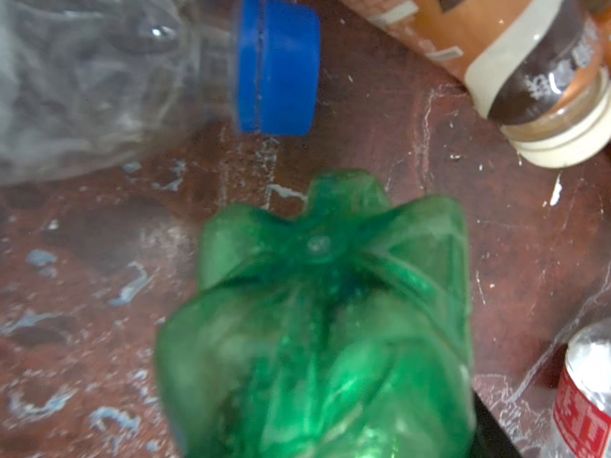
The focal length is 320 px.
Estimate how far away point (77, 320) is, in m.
0.104
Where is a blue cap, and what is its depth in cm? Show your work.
Location: (280, 26)
Opposite edges: (238, 63), (318, 67)
Span in pixels = √((318 - 238)² + (67 - 63)²) = 80 px
Real span ≈ 1.7 cm
Distance from the camera = focal length · real span / span in pixels = 320 · 1.7 / 80 = 6.8 cm
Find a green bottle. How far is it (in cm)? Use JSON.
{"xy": [280, 386], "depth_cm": 5.2}
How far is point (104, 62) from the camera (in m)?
0.062
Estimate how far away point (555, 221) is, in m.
0.150
